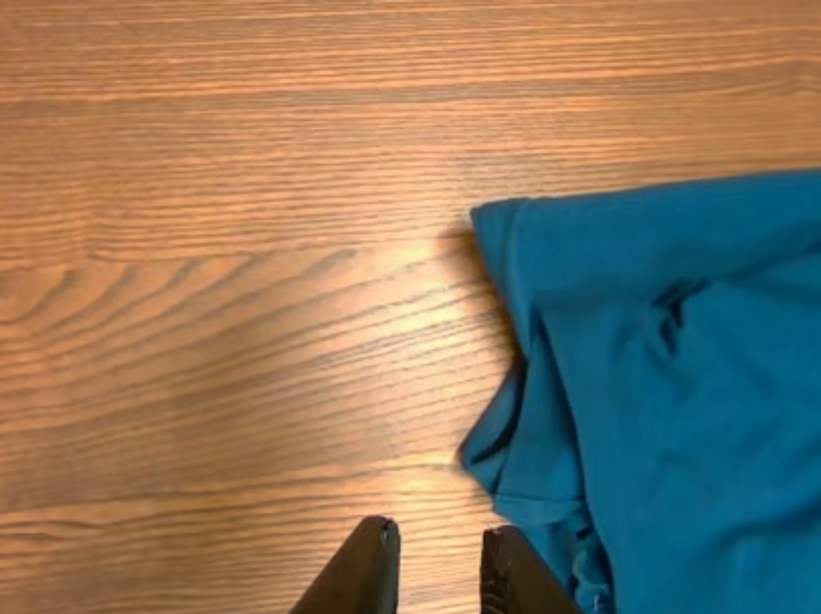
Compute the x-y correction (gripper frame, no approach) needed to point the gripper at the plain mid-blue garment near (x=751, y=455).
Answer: Right: 0.178 m and down: 0.167 m.
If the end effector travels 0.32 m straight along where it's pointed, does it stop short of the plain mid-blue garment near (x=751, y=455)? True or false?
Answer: False.
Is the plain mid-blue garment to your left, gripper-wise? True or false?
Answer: False.
